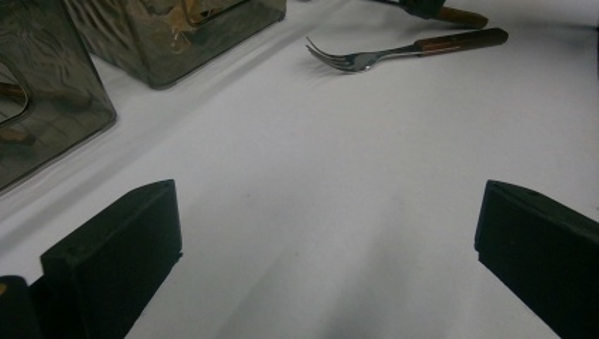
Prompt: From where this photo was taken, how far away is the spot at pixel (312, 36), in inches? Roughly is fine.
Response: 11 inches

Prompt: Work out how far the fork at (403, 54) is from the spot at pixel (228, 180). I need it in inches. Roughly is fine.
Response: 7 inches

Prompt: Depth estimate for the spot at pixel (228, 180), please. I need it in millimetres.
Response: 165 millimetres

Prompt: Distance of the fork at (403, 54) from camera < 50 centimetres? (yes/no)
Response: Yes

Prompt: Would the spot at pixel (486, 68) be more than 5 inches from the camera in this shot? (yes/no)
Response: Yes

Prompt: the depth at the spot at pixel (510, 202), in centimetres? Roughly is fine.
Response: 7 centimetres

